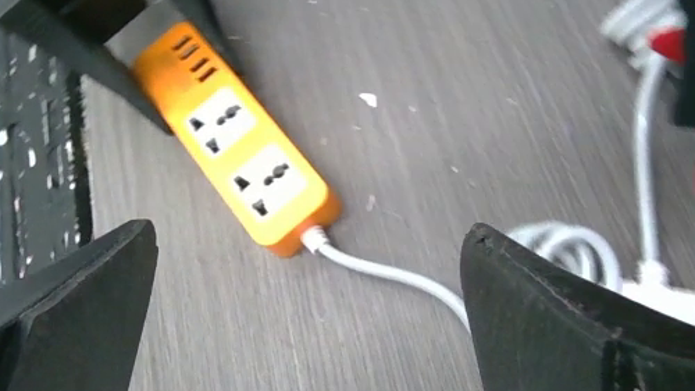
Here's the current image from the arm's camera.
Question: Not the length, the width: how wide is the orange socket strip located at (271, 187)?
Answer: 4.9 centimeters

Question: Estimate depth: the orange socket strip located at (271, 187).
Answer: 32.9 centimeters

